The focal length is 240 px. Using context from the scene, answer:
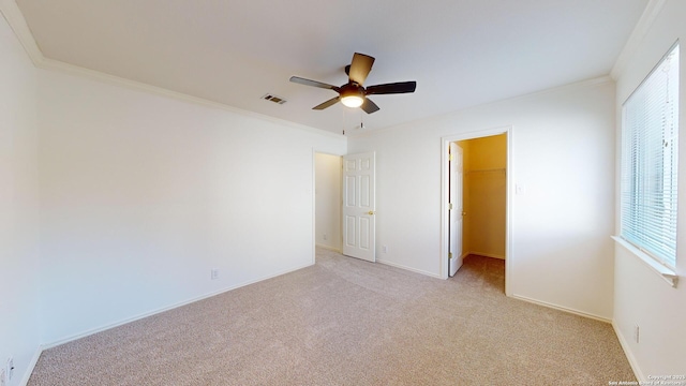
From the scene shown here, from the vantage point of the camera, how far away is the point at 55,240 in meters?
2.01

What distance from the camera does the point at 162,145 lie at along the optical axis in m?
2.55

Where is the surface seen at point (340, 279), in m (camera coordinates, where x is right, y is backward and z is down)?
(-0.04, -3.45, 1.25)

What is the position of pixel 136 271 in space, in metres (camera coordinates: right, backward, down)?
(-2.07, -2.40, 0.79)

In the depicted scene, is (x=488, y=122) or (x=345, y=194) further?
(x=345, y=194)

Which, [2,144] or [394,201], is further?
[394,201]

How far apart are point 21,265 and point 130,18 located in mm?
1825

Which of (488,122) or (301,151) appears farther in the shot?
(301,151)

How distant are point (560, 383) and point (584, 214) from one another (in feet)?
5.47

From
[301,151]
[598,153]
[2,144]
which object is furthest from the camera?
[301,151]

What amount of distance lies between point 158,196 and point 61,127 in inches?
35.2

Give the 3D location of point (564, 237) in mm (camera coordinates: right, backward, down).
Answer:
(2351, -2533, 472)

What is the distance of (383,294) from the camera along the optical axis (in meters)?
2.95

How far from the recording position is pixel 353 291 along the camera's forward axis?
3049 mm

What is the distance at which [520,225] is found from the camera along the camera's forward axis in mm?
2783

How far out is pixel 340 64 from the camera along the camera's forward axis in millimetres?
2023

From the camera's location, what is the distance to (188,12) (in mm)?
1461

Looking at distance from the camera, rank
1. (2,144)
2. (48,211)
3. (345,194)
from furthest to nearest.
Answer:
(345,194) → (48,211) → (2,144)

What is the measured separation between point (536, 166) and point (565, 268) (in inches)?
44.3

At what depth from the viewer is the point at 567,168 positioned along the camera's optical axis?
8.20ft

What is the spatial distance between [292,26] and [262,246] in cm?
276

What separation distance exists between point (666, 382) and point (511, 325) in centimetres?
102

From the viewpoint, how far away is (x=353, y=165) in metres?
4.48
